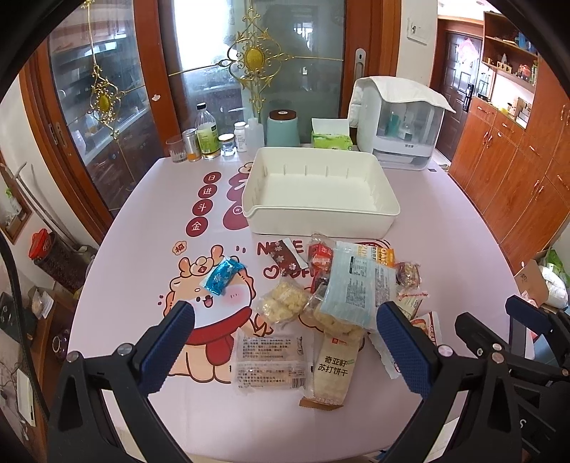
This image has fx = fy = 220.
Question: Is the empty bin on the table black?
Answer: No, the bin is white.

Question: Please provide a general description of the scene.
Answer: A pale pink table decorated with a cartoon design holds an assortment of packaged snacks in front of an empty container. Bottles, a canister and a covered appliance stand along the far edge of the table. Black robotic gripper parts are visible in the foreground, and the room has glass panels with gold ornaments and wooden cabinets.

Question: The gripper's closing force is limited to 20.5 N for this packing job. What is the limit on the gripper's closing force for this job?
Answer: 20.5 N

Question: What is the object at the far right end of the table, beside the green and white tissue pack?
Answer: It is a white appliance with a clear front and a white cloth cover on top.

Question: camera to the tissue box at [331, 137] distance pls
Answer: Roughly 25.0 in

